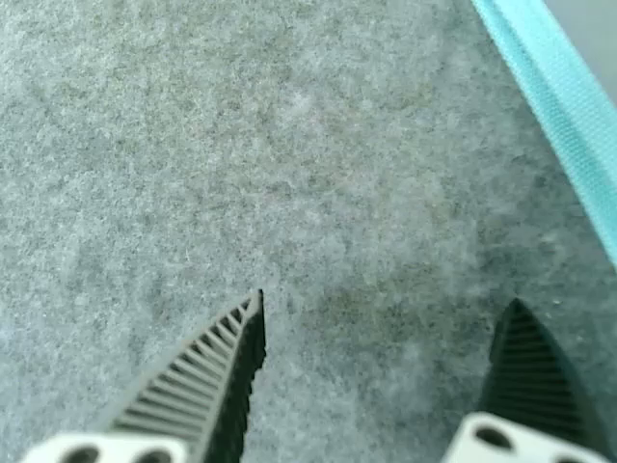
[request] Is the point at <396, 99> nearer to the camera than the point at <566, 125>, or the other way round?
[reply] The point at <566, 125>
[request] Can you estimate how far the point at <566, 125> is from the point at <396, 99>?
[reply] Around 0.056 m
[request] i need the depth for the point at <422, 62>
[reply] Around 0.161 m
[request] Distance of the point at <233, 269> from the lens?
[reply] Around 0.162 m
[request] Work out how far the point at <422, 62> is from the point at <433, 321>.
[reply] Around 0.094 m
